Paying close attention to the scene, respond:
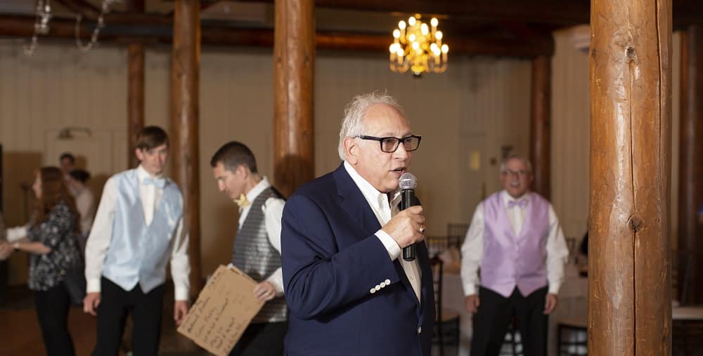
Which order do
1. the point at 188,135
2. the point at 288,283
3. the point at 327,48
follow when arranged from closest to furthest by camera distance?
the point at 288,283
the point at 188,135
the point at 327,48

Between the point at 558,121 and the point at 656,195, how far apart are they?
384 inches

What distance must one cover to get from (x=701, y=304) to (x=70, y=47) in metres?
9.16

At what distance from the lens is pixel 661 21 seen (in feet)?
9.16

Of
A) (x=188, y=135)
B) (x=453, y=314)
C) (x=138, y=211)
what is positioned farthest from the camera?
(x=188, y=135)

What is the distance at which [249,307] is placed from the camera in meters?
3.77

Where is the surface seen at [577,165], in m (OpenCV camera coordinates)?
(3.43, -0.19, 12.18)

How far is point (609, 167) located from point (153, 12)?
8620mm

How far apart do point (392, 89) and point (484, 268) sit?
26.8 ft

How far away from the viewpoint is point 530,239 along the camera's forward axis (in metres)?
5.04

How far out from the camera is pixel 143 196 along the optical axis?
14.5 ft

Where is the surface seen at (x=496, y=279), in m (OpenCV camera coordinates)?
(0.91, 0.64, 5.02)

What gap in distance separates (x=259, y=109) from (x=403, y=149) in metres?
10.2

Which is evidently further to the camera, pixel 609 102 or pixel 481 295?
pixel 481 295

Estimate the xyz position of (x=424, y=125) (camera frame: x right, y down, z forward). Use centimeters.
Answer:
(121, -87, 1319)

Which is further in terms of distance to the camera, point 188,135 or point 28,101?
point 28,101

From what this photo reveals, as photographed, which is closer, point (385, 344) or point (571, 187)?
point (385, 344)

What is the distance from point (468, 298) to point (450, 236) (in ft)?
16.5

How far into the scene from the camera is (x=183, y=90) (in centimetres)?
801

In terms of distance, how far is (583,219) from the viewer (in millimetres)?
12203

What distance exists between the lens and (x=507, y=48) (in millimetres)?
11344

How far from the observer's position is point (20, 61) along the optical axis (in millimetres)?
11633

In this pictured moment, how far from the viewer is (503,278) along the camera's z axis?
16.4ft
